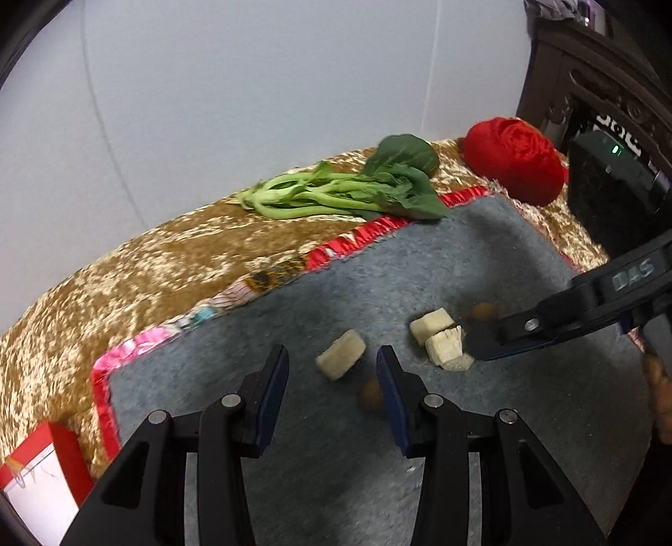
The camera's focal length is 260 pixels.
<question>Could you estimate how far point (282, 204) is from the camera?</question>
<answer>22.5 centimeters</answer>
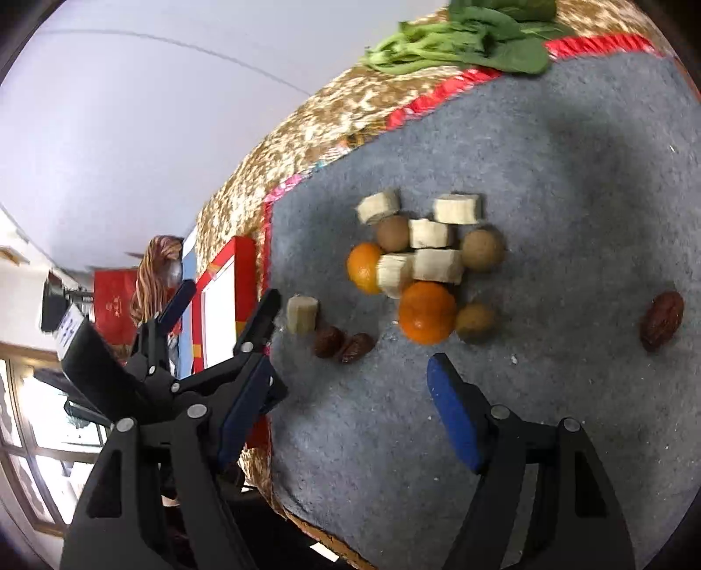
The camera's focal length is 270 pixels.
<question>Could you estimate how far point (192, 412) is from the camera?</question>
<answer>6.9 centimeters</answer>
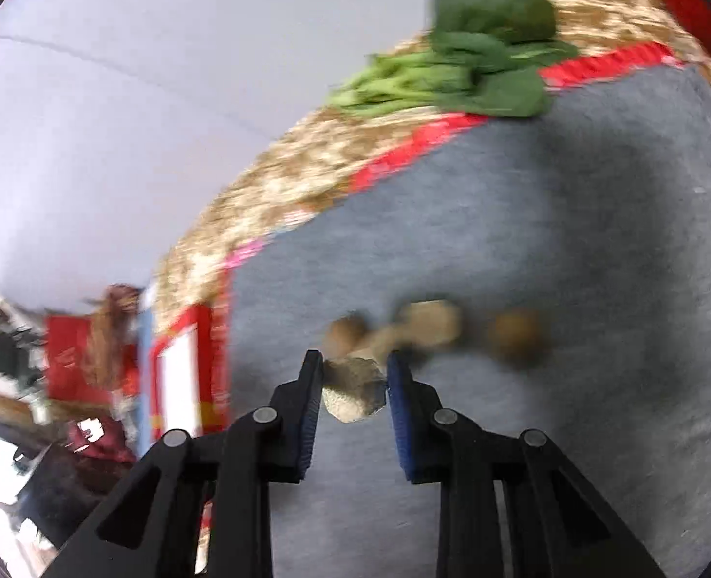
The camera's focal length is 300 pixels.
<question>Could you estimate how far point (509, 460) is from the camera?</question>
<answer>6.1 centimeters</answer>
